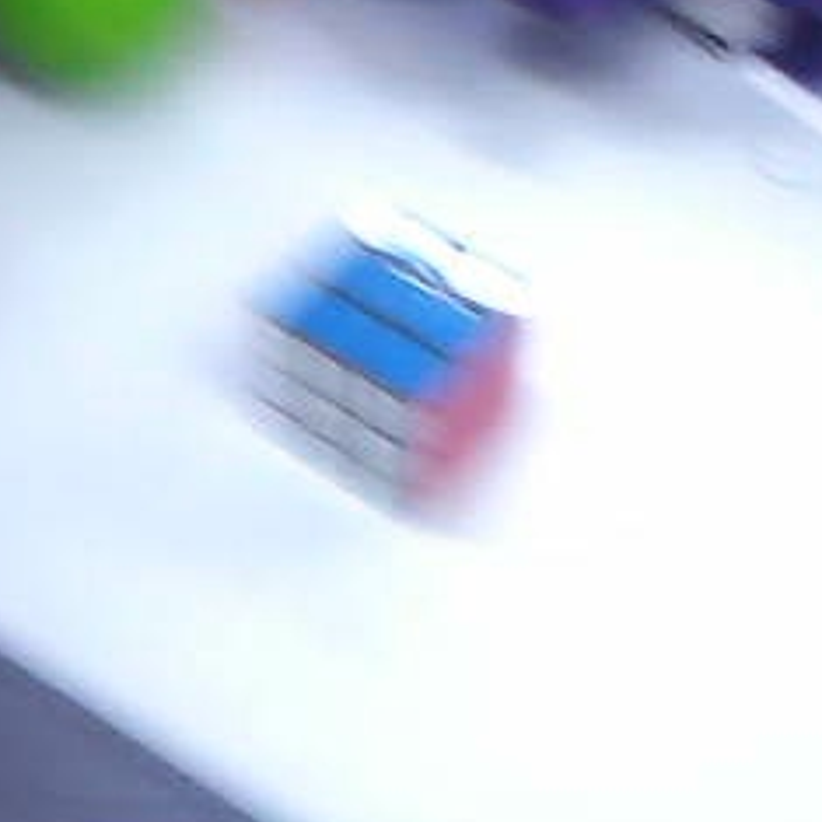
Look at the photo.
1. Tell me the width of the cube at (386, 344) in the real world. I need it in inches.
3.0 in
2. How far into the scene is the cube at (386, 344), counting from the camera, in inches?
17.0 in
